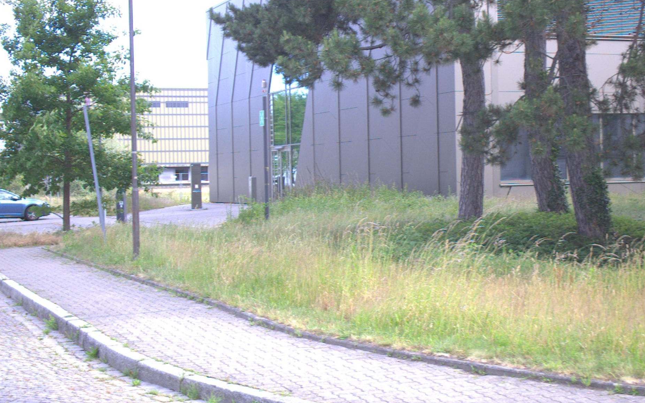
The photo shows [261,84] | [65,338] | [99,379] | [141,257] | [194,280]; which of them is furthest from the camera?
[261,84]

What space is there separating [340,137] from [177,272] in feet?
97.0

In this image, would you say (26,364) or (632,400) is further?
(26,364)

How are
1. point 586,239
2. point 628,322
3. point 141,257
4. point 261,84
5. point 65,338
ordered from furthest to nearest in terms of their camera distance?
1. point 261,84
2. point 586,239
3. point 141,257
4. point 65,338
5. point 628,322

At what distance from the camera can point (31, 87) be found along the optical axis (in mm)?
28052

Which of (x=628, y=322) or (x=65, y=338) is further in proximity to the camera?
(x=65, y=338)

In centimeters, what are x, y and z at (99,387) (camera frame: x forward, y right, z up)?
(949, -176, -147)

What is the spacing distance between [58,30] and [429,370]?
23260mm

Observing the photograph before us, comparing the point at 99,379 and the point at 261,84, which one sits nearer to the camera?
the point at 99,379

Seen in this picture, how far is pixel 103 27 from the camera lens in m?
29.9

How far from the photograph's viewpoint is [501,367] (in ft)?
29.5

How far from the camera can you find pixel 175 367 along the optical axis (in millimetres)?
9743

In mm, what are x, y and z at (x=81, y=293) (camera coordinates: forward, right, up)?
(15726, -3163, -1205)

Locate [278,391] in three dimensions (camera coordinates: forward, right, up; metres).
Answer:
(8.65, -0.32, -1.37)

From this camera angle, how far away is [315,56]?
19.9 meters

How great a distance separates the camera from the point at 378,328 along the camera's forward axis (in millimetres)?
10586

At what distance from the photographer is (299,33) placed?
1941 cm

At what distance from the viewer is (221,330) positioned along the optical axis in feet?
38.2

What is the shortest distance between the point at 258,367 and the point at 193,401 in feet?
2.73

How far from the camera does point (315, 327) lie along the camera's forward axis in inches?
438

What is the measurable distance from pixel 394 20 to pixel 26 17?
1404 centimetres

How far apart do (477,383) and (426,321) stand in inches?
69.8

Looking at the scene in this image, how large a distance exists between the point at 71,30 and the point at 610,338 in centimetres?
2342
